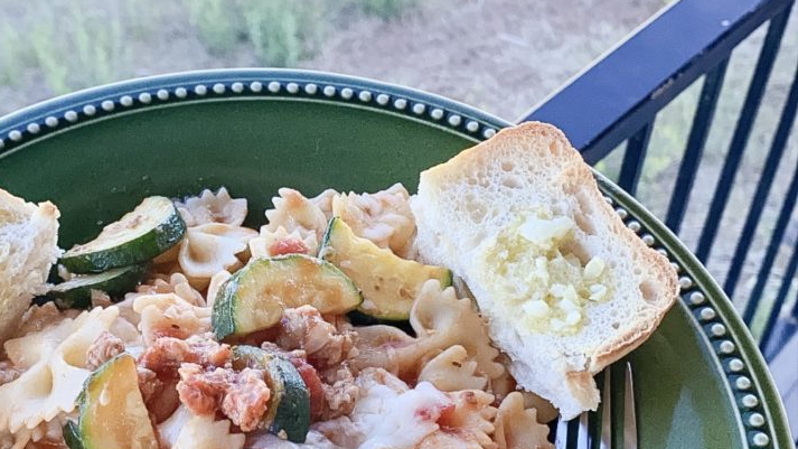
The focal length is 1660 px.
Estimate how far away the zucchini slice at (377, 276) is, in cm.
46.3
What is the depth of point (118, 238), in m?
0.46
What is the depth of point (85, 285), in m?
0.46
